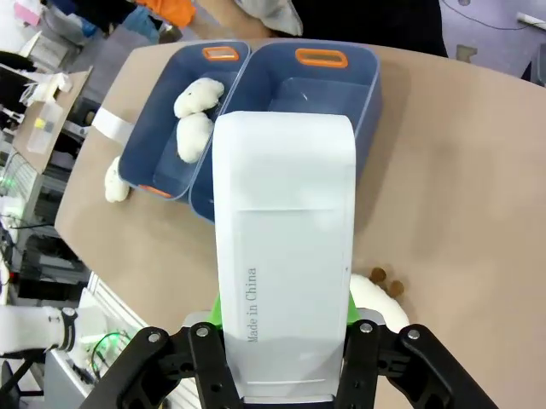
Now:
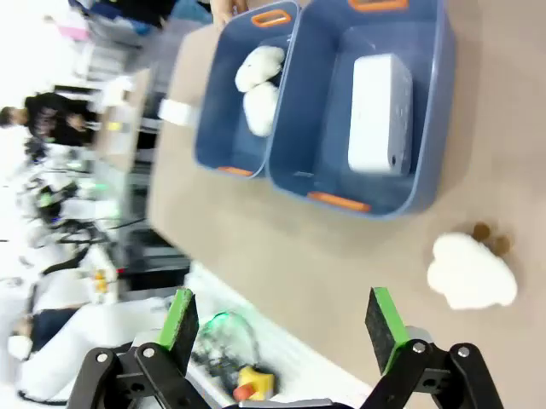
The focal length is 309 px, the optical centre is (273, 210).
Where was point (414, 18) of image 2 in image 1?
[350, 82]
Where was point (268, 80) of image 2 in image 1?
[203, 111]
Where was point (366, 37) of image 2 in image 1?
[302, 89]
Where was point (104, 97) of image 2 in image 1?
[35, 90]
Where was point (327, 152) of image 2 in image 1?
hidden
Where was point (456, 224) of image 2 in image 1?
[356, 267]
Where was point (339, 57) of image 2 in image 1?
[274, 103]
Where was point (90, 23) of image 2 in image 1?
[44, 10]
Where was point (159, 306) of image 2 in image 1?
[55, 316]
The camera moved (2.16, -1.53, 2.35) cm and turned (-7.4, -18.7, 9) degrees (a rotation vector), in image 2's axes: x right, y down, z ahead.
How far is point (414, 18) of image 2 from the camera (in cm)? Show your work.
In image 1: (350, 82)
Lens distortion: too large to triangulate
Depth by eye ~ 32.1 cm
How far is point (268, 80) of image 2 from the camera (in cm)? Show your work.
In image 1: (203, 111)
Lens distortion: too large to triangulate
Depth by eye ~ 50.1 cm
